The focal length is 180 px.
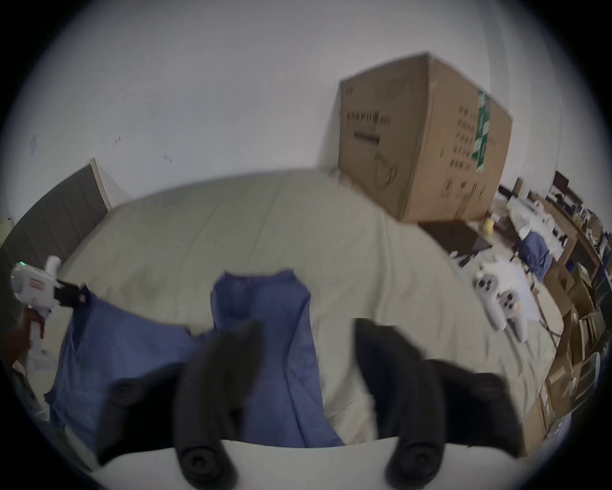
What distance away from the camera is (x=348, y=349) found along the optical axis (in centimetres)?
21.7

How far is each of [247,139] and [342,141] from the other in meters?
0.471

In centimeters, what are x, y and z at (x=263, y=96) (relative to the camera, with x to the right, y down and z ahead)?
(-19.8, -69.1, 64.2)

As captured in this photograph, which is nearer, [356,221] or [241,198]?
[356,221]

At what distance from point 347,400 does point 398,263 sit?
276 mm

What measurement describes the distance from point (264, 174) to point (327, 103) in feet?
1.577

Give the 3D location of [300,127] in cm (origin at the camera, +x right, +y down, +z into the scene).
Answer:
(-2.5, -58.1, 77.4)

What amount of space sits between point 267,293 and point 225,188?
590 mm

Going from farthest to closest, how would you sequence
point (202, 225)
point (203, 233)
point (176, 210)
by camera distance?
point (176, 210), point (202, 225), point (203, 233)

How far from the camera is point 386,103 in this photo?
404 mm

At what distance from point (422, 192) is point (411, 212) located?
65 millimetres

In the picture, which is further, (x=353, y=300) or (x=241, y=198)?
(x=241, y=198)

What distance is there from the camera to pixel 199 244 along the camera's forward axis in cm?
39.3

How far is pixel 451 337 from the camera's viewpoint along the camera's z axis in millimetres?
207

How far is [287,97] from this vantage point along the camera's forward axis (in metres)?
0.666

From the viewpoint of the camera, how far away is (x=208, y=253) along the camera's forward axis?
0.369 m

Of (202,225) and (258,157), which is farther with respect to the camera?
(258,157)

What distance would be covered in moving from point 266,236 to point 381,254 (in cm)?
26.1

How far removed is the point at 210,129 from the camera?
68.2 centimetres

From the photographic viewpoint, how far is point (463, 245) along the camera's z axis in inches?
15.47

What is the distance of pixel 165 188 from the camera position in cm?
79.3

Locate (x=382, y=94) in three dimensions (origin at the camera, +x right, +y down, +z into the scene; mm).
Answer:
(239, -472, 405)

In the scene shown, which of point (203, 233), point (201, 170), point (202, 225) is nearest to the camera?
point (203, 233)
